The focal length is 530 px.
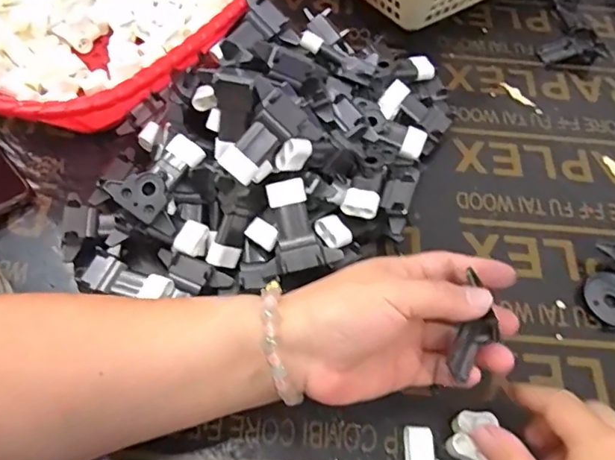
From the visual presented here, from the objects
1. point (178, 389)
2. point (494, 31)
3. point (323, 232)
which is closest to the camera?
point (178, 389)

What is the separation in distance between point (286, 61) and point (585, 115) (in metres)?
0.314

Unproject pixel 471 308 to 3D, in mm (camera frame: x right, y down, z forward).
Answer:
(91, 44, 301)

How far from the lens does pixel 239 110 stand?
0.375 metres

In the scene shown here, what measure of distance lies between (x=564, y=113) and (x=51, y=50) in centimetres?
48.5

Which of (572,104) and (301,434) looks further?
(572,104)

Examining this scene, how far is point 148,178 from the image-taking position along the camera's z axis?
0.368m

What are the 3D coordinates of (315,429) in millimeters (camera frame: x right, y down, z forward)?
(5, 132, 353)

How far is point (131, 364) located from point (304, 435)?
129mm

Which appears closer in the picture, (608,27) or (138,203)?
(138,203)

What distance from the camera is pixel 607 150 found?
49.8 centimetres

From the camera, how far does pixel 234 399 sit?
11.68 inches

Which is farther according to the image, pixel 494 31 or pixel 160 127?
pixel 494 31

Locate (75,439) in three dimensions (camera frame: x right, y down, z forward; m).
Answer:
(-0.131, 0.118, 0.295)

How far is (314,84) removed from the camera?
394 millimetres

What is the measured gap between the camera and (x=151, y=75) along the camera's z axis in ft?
1.254

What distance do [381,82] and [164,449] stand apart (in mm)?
338

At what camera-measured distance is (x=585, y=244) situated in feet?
1.456

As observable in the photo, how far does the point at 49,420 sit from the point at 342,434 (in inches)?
7.11

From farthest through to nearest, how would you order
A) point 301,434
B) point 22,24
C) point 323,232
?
point 22,24 → point 323,232 → point 301,434

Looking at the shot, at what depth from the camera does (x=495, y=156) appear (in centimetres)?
48.4

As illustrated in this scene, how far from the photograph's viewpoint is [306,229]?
378 millimetres

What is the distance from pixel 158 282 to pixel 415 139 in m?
0.232
